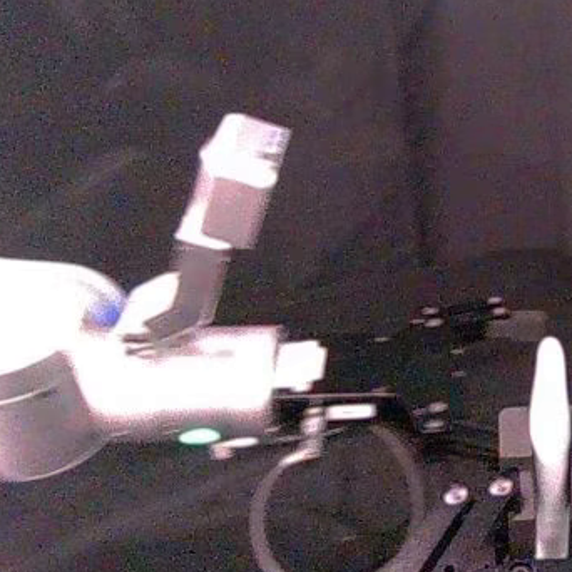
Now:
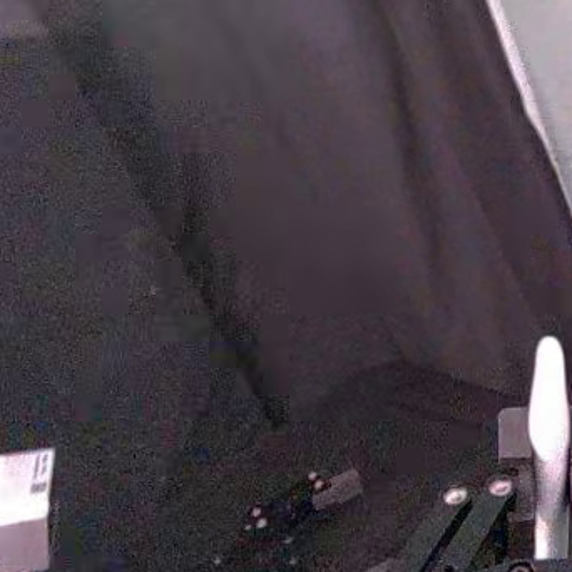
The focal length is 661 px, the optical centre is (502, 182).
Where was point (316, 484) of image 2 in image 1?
[496, 310]
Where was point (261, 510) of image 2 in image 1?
[437, 310]
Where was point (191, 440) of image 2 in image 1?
[347, 242]
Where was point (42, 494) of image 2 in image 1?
[267, 165]
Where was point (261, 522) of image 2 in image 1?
[434, 321]
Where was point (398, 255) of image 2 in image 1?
out of view
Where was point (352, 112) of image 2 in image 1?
out of view
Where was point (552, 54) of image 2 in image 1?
out of view
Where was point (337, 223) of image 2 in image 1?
[552, 87]
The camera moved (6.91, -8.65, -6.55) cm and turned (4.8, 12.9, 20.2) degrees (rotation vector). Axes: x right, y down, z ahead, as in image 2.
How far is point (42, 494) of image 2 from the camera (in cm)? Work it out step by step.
Match in image 1: (267, 165)
Lens distortion: too large to triangulate
Estimated depth ≈ 30.1 cm
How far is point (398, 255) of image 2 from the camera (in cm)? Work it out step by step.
Match in image 1: out of view, so can't triangulate
Estimated depth ≈ 92.0 cm
